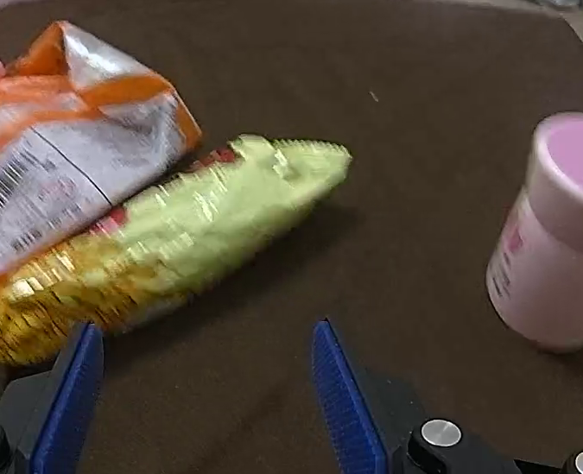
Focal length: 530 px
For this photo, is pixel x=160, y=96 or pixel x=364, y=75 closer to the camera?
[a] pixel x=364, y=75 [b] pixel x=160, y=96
b

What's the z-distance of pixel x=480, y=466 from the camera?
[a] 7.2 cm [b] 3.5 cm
a

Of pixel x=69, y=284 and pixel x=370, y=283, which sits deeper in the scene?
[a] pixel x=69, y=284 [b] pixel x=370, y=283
b

